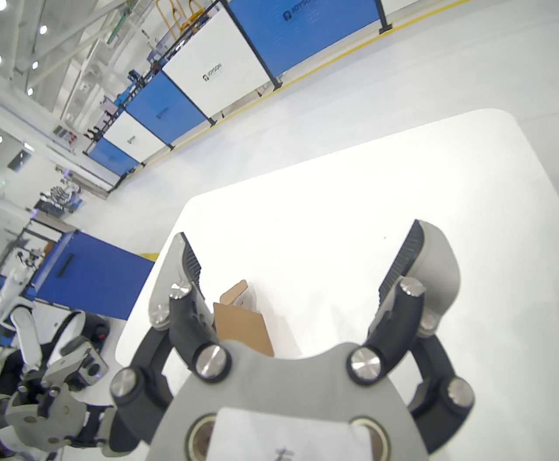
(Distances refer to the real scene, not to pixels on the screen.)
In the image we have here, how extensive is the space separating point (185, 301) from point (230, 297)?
347 mm

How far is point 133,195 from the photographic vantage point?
4.49 metres

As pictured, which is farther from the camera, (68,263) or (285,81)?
(285,81)

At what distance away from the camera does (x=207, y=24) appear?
2461 mm

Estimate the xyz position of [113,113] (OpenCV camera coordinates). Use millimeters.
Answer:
(-3548, -2505, 4281)

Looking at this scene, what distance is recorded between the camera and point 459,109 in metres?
1.18

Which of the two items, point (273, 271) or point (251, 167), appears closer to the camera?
point (273, 271)

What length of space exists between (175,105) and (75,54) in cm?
254.0

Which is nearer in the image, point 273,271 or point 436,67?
point 273,271

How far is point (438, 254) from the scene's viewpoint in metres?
0.08

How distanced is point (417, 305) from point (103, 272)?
63.75 inches

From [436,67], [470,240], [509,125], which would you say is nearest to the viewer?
[470,240]

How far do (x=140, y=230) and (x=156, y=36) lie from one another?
3422mm

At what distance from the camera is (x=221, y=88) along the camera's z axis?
3.32m

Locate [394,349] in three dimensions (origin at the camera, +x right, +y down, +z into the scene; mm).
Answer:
(36, 37, 65)

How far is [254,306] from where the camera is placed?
42.8 centimetres

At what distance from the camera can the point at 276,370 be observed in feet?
0.20

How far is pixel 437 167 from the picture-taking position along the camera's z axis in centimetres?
35.7

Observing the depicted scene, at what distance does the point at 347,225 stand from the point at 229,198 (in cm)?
43.3

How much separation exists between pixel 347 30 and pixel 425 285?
3.35 metres

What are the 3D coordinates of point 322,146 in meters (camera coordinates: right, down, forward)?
(0.385, -0.706, 1.735)

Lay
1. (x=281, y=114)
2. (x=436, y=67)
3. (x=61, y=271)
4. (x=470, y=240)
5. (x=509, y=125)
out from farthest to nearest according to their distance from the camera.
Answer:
1. (x=281, y=114)
2. (x=436, y=67)
3. (x=61, y=271)
4. (x=509, y=125)
5. (x=470, y=240)

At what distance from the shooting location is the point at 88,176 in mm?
5129
